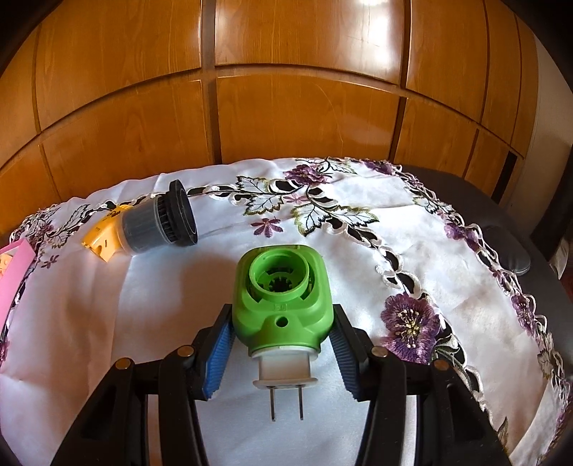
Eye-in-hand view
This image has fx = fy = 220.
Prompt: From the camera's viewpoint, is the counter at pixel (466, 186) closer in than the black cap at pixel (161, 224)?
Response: nope

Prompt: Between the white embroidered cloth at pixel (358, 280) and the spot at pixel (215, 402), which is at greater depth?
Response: the white embroidered cloth at pixel (358, 280)

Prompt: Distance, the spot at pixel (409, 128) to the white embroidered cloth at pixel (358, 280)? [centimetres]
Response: 44.7 cm

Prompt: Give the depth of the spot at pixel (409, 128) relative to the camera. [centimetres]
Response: 38.7 cm

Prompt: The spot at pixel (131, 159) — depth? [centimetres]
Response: 30.8 cm

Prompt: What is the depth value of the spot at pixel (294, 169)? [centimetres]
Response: 30.1 cm

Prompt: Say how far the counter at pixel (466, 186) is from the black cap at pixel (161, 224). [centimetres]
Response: 56.2 cm

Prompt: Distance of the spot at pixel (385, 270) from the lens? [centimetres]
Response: 16.2 cm

